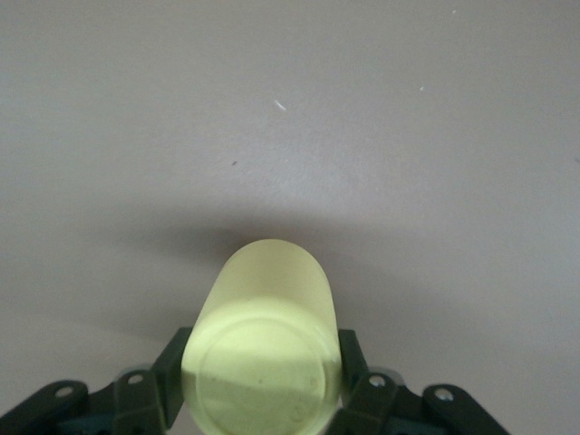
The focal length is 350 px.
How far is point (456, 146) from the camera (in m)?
0.230
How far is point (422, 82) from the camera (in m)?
0.228
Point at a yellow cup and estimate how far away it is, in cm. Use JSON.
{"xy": [260, 362], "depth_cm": 11.9}
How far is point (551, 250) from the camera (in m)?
0.235
